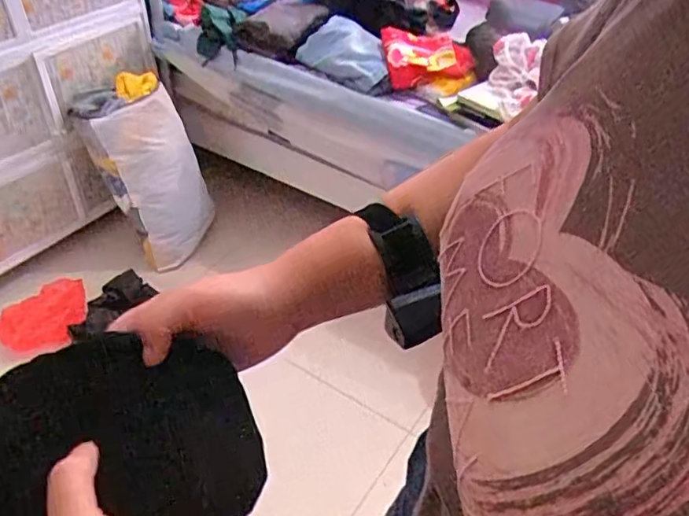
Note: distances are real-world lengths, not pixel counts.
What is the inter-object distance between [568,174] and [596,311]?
0.218ft

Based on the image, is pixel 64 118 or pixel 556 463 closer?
pixel 556 463

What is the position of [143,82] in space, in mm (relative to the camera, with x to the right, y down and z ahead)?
(-519, -452, 1533)

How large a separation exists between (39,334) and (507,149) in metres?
1.473

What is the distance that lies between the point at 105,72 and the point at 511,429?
5.334 feet

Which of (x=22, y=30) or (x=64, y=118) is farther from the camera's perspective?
(x=64, y=118)

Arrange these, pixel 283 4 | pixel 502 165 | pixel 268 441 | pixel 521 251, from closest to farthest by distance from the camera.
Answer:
pixel 521 251
pixel 502 165
pixel 268 441
pixel 283 4

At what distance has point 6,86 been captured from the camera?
1338mm

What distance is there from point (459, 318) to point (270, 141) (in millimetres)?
1472

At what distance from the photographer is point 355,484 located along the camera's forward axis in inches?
52.84

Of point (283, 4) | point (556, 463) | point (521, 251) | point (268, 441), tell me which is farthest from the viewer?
point (283, 4)

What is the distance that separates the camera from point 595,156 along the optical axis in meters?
0.234

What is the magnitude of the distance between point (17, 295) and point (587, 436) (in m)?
1.729

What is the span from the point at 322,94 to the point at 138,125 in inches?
18.24

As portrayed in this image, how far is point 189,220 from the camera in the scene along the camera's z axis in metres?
1.624

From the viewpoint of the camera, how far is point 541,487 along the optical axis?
0.185 metres

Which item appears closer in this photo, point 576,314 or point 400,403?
point 576,314

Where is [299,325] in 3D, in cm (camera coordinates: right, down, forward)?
(-3.3, 4.9, 43.1)

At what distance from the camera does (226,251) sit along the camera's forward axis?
1794 mm

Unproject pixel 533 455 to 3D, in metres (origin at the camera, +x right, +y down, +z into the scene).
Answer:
(0.061, 0.064, 0.193)

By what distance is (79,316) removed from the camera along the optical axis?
149.1 centimetres

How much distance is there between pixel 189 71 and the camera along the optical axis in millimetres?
1614

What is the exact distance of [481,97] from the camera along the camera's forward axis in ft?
4.247
